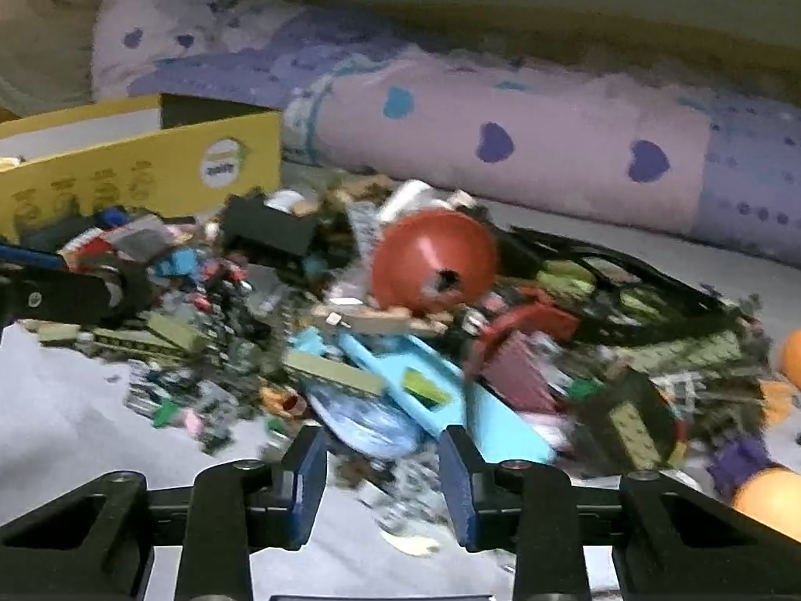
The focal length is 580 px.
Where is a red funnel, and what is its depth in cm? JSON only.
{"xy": [434, 261], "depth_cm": 30.8}
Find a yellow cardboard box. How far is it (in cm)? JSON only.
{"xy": [160, 153], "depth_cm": 54.0}
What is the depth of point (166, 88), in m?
0.933
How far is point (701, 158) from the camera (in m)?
0.505
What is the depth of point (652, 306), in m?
0.310
